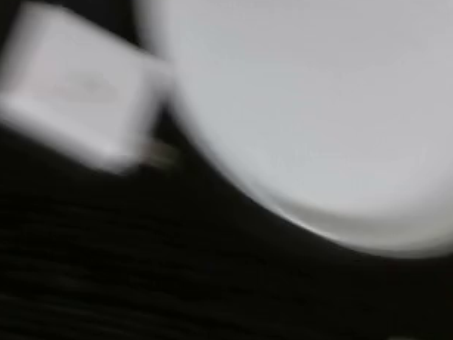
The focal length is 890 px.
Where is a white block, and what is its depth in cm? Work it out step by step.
Position in the image: (74, 90)
Edge pixels: (52, 146), (106, 33)
Apparent span = sqrt((106 - 52)**2 + (146 - 33)**2) = 125 px
True span ~ 5.3 cm
Distance from the camera = focal length * true span / apparent span = 890 * 5.3 / 125 = 37.7 cm
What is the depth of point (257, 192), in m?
0.378
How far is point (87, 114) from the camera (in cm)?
34.7
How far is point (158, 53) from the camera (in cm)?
38.3
